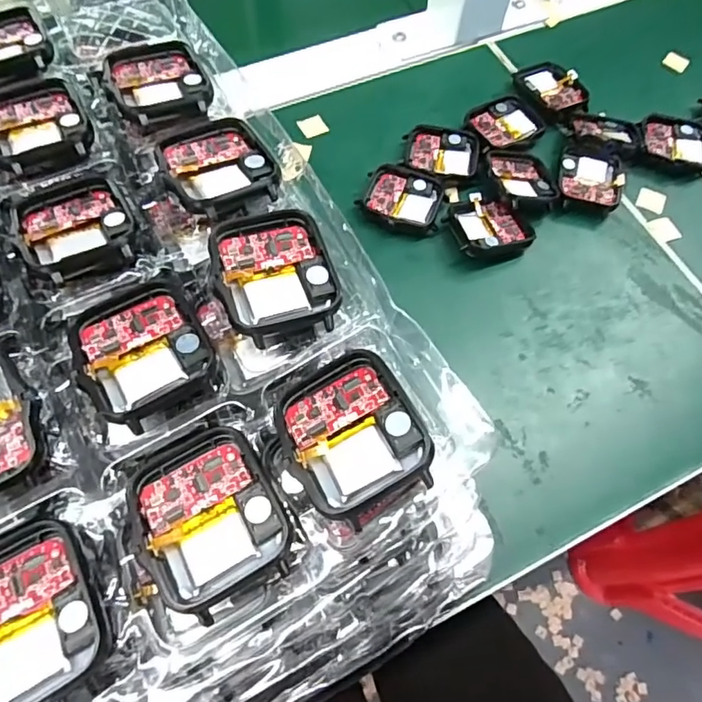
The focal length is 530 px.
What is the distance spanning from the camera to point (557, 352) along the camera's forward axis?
0.28 meters

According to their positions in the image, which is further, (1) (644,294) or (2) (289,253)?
(1) (644,294)

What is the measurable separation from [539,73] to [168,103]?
0.832ft

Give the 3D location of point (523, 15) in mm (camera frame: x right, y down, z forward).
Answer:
(123, -240, 380)

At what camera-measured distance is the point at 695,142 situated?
0.33 m

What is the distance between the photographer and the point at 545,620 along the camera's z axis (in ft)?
2.89

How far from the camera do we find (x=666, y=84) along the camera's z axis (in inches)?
14.16

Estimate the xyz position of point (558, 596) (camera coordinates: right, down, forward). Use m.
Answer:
(0.349, 0.413, 0.894)

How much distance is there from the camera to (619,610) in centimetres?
89.8

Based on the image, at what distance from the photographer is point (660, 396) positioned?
265 millimetres

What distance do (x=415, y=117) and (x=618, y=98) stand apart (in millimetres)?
136

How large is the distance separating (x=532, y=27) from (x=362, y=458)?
371mm

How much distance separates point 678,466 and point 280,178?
22.1 cm

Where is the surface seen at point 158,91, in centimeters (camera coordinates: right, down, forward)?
(-7.8, -10.5, 21.6)

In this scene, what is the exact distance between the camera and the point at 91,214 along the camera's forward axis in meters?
0.19

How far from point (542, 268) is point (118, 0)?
0.824 ft

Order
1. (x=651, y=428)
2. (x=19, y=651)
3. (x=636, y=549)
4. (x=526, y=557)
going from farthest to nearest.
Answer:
(x=636, y=549) > (x=651, y=428) > (x=526, y=557) > (x=19, y=651)

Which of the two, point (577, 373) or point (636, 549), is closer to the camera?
point (577, 373)

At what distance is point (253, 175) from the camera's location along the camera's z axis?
0.629 feet

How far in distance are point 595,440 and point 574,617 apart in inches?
30.91

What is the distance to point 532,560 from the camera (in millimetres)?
234

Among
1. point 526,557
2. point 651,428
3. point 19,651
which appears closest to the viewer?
point 19,651
